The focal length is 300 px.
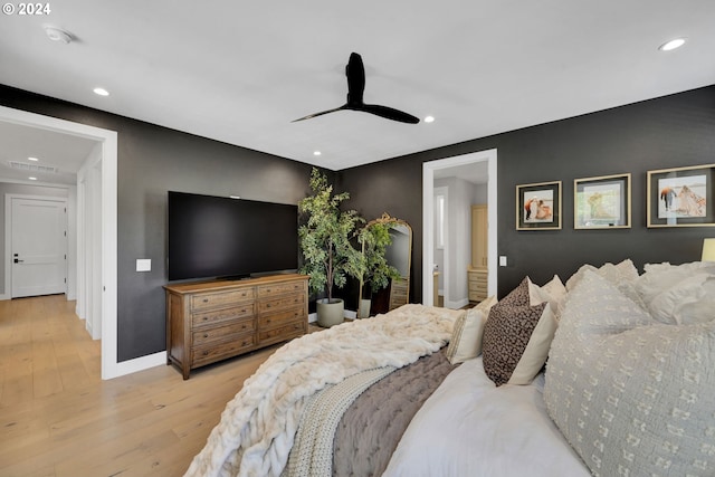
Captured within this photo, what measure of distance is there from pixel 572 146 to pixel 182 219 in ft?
13.3

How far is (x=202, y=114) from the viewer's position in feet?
9.59

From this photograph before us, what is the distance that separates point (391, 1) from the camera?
5.07 ft

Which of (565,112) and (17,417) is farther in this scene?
(565,112)

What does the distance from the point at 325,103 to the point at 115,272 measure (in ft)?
8.46

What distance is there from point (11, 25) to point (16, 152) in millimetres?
3536

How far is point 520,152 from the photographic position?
10.8 feet

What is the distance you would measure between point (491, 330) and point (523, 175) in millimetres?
2384

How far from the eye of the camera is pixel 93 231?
407cm

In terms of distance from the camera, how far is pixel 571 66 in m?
2.11

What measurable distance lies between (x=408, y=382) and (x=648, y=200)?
109 inches

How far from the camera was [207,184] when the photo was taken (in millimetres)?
3572

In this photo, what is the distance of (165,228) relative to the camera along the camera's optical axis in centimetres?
324

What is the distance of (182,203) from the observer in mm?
3156

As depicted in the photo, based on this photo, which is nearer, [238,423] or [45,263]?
[238,423]

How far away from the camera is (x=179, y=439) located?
2.03 meters

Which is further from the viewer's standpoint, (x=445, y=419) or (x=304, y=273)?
(x=304, y=273)

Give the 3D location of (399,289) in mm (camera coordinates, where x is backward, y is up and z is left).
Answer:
(-4324, -741, -604)

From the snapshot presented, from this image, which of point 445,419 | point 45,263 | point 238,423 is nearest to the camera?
point 445,419

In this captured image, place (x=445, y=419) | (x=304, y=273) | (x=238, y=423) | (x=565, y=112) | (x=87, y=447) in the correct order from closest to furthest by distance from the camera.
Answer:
1. (x=445, y=419)
2. (x=238, y=423)
3. (x=87, y=447)
4. (x=565, y=112)
5. (x=304, y=273)

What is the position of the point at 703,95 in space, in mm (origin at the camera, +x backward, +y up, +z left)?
(-2398, 1143, -2764)

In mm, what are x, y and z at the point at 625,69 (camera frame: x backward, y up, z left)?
(-2146, 1207, -1914)

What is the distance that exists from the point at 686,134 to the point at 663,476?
3.00 meters
